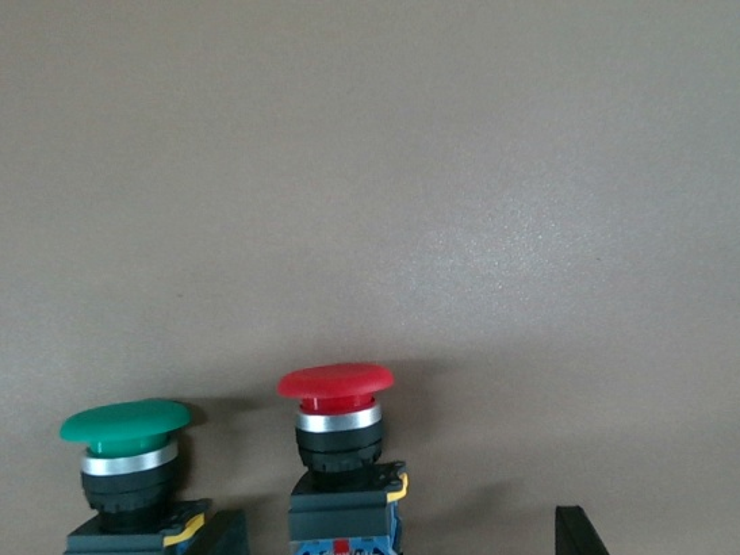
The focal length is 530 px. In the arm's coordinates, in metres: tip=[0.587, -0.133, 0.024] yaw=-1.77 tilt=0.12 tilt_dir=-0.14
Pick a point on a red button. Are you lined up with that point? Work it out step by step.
Red button: at (338, 389)
Spot straight below the gripper: (404, 501)
Offset right in the image ≈ -0.020 m
Offset up in the image ≈ 0.040 m
Image right, in the arm's axes = (cos(yaw), sin(yaw)) = (cos(-1.77), sin(-1.77)) = (-0.198, -0.980)
Image up, in the arm's axes = (-sin(yaw), cos(yaw)) = (0.980, -0.198)
Move = offset right × image right + offset up × image up = -0.020 × (-0.198, -0.980) + 0.040 × (0.980, -0.198) = (0.043, 0.012) m
Goal = tip + move = (0.587, -0.133) + (0.043, 0.012) = (0.630, -0.121) m
Distance to move = √(0.043² + 0.012²) = 0.045 m
Lined up (within 0.02 m)? 0.045 ≥ 0.02, so no
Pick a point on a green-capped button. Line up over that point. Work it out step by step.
Green-capped button: at (125, 429)
Spot straight below the gripper: (404, 501)
Offset right in the image ≈ -0.091 m
Offset up in the image ≈ 0.027 m
Image right, in the arm's axes = (cos(yaw), sin(yaw)) = (cos(-1.77), sin(-1.77)) = (-0.198, -0.980)
Image up, in the arm's axes = (-sin(yaw), cos(yaw)) = (0.980, -0.198)
Move = offset right × image right + offset up × image up = -0.091 × (-0.198, -0.980) + 0.027 × (0.980, -0.198) = (0.044, 0.084) m
Goal = tip + move = (0.587, -0.133) + (0.044, 0.084) = (0.631, -0.049) m
Distance to move = √(0.044² + 0.084²) = 0.095 m
Lined up already (within 0.02 m)? 0.095 ≥ 0.02, so no
